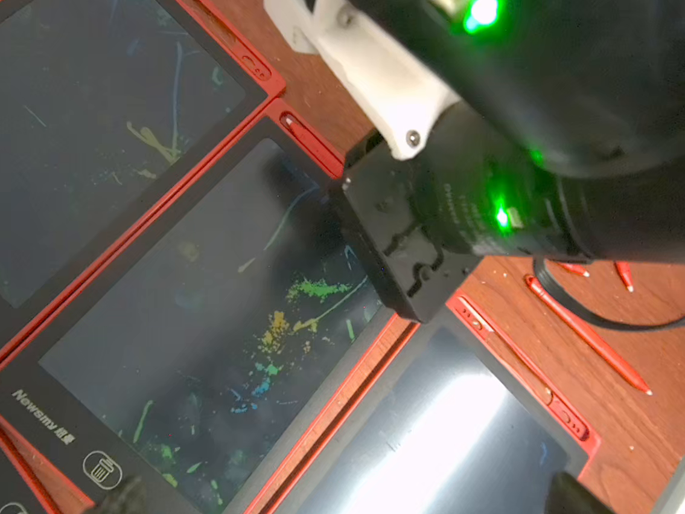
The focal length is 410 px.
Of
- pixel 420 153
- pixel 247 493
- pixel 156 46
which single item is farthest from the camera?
pixel 156 46

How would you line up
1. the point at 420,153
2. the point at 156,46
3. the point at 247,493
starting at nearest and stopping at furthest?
the point at 420,153
the point at 247,493
the point at 156,46

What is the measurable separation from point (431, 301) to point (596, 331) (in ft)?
0.552

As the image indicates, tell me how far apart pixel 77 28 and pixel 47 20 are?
0.053 ft

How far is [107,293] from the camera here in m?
0.223

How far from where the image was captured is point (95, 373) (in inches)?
8.53

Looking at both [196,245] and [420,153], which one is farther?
[196,245]

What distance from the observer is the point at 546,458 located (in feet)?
0.834

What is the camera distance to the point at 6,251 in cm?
21.7

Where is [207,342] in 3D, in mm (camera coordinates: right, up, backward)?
(-75, -45, -229)

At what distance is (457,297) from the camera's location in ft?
0.855

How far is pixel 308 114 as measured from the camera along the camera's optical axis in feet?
0.856

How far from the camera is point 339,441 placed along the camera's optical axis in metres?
0.233

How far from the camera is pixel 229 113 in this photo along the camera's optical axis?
0.250 m

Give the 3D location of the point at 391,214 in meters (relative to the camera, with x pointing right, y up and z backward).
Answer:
(0.021, 0.017, -0.170)

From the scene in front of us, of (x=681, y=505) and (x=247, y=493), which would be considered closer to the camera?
(x=247, y=493)

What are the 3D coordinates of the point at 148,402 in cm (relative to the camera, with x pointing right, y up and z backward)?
(-10.3, -7.2, -21.9)

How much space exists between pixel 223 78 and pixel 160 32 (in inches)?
1.77

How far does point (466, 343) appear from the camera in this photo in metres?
0.257

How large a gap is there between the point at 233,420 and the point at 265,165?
0.139m

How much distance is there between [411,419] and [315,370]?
2.51 inches

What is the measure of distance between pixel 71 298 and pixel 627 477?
35.5 cm

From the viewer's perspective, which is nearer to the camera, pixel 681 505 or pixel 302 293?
pixel 302 293
